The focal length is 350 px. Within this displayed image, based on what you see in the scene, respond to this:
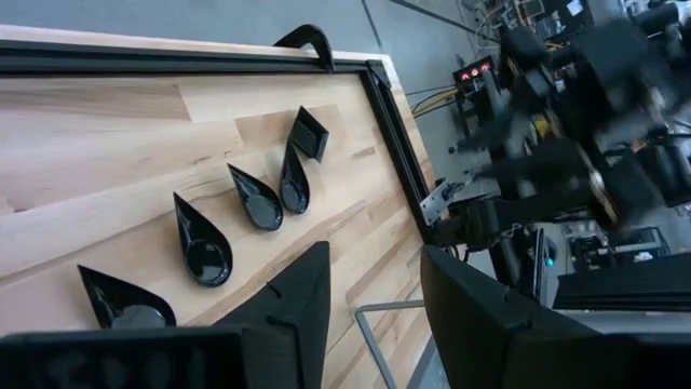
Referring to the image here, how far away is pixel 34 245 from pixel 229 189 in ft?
0.558

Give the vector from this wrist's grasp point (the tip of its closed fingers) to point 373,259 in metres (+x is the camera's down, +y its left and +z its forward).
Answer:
(0.080, -0.029, 0.448)

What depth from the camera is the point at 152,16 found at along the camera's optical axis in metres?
1.288

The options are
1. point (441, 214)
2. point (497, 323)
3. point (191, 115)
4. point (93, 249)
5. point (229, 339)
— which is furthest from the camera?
point (441, 214)

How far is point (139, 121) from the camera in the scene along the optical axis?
0.322m

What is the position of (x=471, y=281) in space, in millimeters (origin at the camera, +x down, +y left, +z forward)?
(19, -28, 79)

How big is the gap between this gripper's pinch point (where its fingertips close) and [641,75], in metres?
0.239

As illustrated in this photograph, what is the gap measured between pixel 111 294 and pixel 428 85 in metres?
3.504

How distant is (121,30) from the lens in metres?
1.182

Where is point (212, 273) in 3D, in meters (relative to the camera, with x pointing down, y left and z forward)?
(0.072, 0.129, 0.330)

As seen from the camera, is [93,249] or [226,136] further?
[226,136]

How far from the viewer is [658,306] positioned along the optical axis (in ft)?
9.765

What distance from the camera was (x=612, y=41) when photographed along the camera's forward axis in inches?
8.93

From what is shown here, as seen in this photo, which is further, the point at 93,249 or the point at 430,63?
the point at 430,63

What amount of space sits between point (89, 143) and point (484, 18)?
649.6 centimetres

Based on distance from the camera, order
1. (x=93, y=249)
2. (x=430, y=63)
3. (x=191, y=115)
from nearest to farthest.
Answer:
(x=93, y=249) → (x=191, y=115) → (x=430, y=63)

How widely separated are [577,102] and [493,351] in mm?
278

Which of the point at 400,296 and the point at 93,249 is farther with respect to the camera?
the point at 400,296

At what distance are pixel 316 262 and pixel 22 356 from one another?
0.193 ft

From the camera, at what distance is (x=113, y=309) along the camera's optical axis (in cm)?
25.6

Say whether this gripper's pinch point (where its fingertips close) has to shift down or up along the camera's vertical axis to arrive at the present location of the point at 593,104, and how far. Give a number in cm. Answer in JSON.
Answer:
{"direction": "up", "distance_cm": 9.0}

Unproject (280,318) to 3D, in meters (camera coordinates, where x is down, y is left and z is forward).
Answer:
(0.021, 0.012, 0.061)

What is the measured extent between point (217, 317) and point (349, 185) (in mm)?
290

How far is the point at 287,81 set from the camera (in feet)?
1.645

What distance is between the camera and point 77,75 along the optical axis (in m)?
0.289

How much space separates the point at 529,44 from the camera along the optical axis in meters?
0.306

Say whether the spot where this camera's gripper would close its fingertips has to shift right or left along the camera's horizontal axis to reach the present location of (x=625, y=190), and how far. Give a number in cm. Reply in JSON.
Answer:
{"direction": "right", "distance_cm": 18.2}
